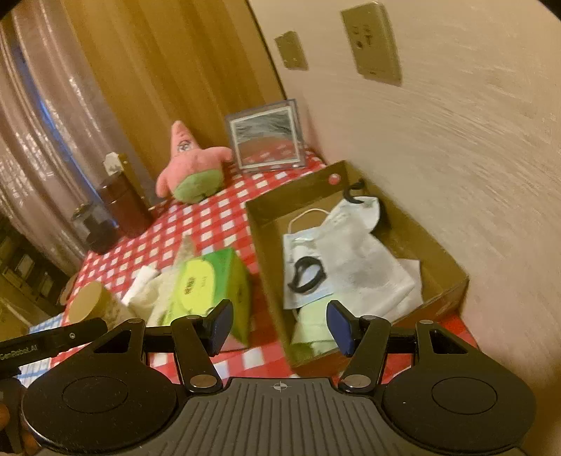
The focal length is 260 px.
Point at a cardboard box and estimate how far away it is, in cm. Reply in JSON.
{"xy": [211, 277], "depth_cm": 34.8}
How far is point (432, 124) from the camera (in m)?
0.20
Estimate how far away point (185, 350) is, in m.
0.08
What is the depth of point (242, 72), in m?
0.66
